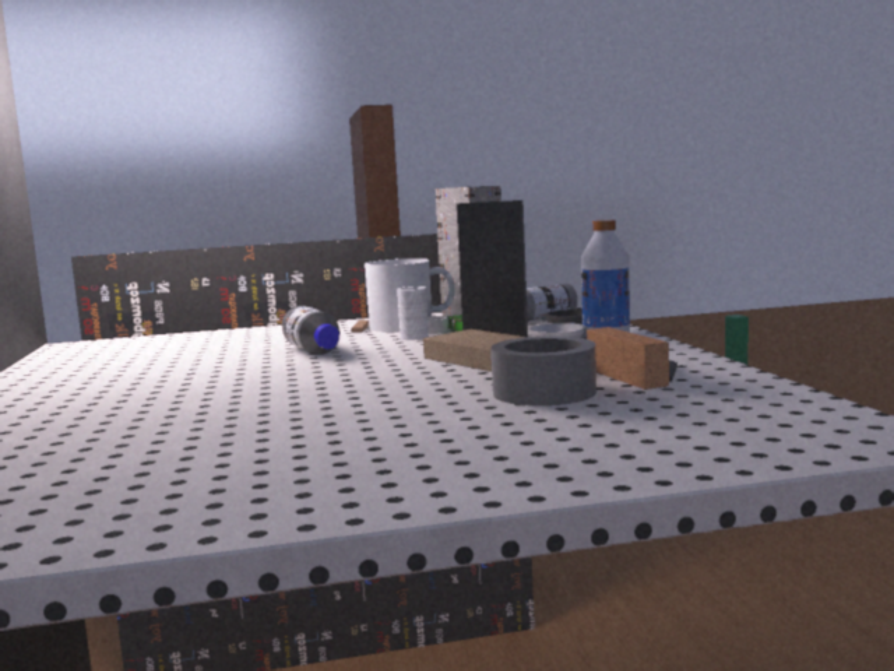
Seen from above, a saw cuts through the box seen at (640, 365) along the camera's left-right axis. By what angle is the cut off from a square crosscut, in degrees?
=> 20
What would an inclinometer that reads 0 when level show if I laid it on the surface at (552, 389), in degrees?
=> 90
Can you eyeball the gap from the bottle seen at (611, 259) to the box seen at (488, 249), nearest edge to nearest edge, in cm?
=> 7.4
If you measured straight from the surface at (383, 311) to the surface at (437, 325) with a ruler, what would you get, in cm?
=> 9.1
